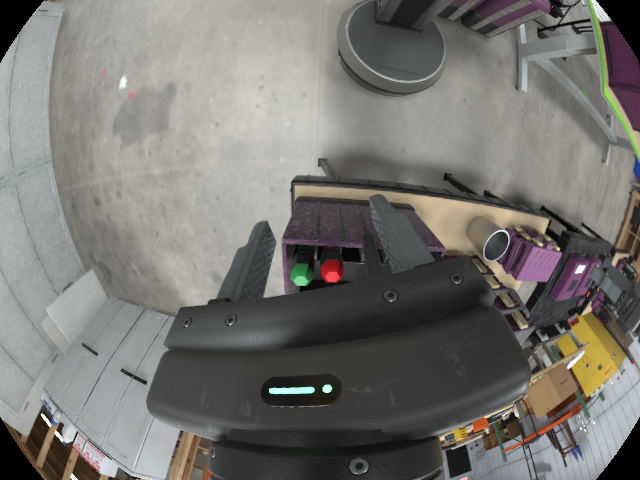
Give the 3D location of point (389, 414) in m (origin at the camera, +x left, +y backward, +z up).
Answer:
(-0.014, -0.032, -0.034)

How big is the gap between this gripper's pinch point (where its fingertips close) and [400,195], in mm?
387

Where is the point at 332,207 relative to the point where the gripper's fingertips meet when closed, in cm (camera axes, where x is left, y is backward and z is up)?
(-2.5, -29.1, 5.2)

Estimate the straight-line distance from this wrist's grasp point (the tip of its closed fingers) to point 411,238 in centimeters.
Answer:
7.2

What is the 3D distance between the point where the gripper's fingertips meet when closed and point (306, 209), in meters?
0.28

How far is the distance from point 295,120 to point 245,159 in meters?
0.37

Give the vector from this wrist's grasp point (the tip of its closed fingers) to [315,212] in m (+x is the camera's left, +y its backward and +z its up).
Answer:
(0.009, -0.263, 0.038)

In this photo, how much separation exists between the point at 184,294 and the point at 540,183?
3.29 m

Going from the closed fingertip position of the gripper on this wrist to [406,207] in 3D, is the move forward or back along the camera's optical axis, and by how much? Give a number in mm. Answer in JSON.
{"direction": "forward", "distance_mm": 309}

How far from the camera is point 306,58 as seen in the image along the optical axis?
90.6 cm

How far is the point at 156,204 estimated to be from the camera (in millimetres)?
1347

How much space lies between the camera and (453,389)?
3.2 cm

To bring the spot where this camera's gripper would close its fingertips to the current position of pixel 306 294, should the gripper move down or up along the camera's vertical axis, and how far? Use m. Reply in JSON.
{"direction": "down", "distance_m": 0.031}

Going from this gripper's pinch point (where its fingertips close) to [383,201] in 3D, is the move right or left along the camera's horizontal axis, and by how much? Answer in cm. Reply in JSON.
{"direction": "right", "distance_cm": 3.9}

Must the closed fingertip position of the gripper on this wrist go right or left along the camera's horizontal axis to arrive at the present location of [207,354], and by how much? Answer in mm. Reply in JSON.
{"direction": "left", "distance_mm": 34}

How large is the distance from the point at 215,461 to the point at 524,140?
192.1 cm

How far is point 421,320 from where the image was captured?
0.05 meters

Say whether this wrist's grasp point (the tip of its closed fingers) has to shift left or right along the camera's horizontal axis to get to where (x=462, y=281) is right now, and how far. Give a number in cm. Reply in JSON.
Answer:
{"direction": "right", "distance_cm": 4.1}

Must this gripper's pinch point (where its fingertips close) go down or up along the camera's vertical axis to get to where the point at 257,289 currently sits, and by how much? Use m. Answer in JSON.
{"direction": "down", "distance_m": 0.040}

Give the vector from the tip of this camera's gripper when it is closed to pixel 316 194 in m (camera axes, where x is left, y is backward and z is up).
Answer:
(0.008, -0.337, 0.089)
